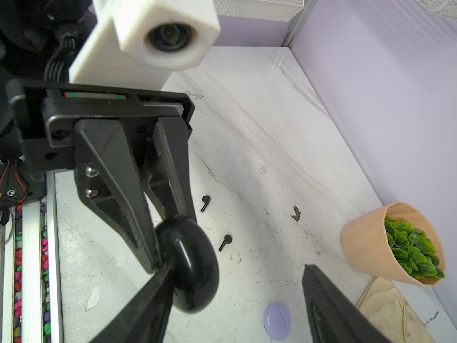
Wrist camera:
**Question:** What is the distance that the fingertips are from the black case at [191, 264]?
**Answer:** approx. 2.2 cm

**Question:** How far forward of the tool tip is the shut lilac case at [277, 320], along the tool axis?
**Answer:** approx. 11.9 cm

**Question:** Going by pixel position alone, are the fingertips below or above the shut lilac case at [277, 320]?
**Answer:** above

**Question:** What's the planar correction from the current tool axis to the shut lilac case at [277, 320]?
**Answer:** right 7.2 cm / down 28.0 cm

